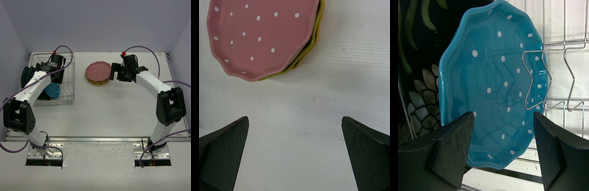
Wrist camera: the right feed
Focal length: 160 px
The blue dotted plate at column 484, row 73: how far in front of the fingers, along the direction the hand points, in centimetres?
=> Close to 4.2 cm.
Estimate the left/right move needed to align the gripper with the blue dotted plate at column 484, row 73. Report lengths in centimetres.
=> Probably 1.9 cm left.
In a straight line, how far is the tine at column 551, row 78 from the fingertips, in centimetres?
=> I'd put it at 15.5 cm.
